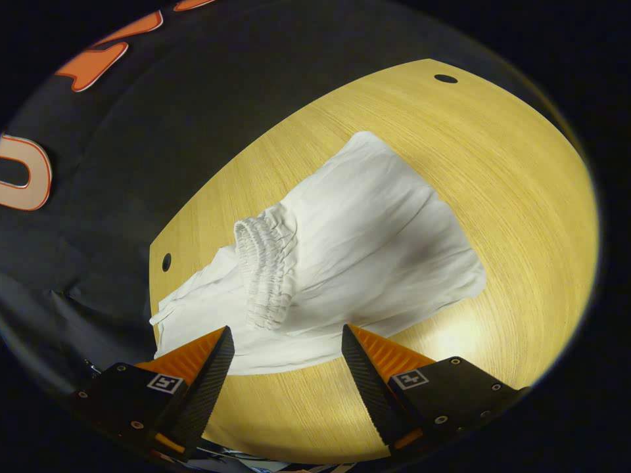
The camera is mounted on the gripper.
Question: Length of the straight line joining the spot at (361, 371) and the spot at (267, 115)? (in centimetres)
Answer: roughly 48.3 cm

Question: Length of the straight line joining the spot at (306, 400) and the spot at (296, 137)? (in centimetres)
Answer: roughly 48.9 cm

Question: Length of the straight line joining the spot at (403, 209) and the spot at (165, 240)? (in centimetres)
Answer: roughly 58.0 cm

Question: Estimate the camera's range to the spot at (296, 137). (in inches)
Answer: About 14.2 in.

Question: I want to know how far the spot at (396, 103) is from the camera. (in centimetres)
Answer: The depth is 28.6 cm.

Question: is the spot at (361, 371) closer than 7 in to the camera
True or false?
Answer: True.

